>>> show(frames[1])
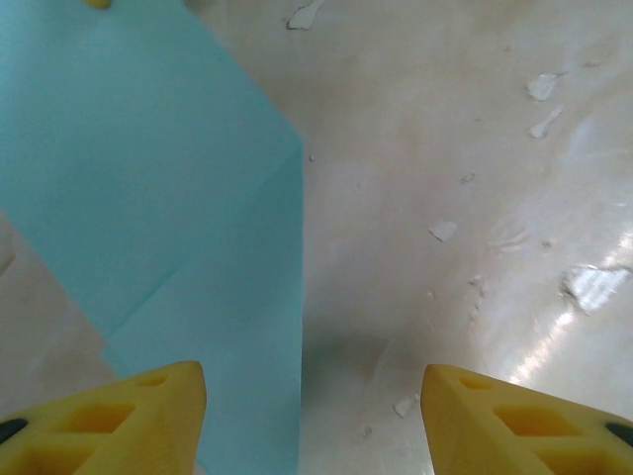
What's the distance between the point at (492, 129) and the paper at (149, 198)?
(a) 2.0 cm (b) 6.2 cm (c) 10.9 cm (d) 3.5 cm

(c) 10.9 cm

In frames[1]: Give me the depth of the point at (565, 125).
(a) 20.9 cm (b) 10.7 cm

(b) 10.7 cm

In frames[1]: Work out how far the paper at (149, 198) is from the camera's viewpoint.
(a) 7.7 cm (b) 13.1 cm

(b) 13.1 cm

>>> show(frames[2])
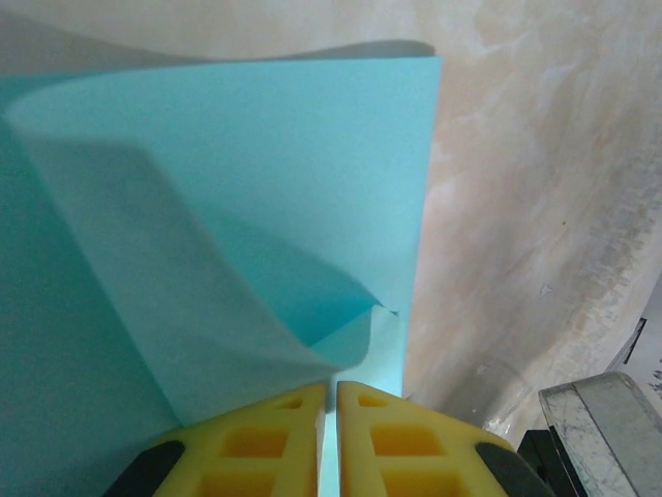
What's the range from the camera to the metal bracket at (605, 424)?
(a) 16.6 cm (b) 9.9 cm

(b) 9.9 cm

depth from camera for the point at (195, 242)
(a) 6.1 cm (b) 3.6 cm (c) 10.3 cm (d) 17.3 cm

(a) 6.1 cm

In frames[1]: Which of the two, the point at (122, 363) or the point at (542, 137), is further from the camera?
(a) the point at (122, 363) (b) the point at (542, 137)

(a) the point at (122, 363)

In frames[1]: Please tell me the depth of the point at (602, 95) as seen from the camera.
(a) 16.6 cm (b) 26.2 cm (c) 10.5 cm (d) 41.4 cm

(c) 10.5 cm

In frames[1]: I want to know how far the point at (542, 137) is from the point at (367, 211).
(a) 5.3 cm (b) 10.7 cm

(a) 5.3 cm

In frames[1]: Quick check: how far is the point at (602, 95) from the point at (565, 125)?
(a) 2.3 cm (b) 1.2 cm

(b) 1.2 cm

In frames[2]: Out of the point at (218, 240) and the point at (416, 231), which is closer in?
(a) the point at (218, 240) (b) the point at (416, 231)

(a) the point at (218, 240)

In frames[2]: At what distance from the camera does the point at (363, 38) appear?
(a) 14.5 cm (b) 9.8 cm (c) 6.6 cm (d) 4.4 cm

(c) 6.6 cm

